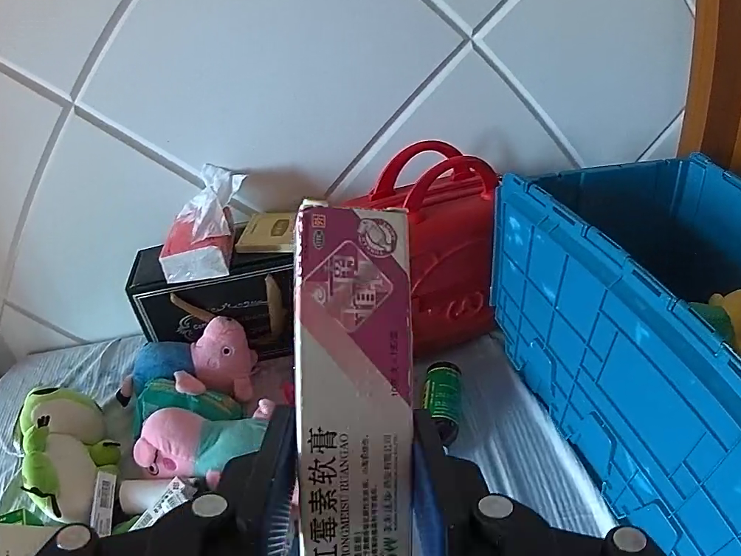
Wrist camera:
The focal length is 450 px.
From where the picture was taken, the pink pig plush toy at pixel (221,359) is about 0.616 m away.
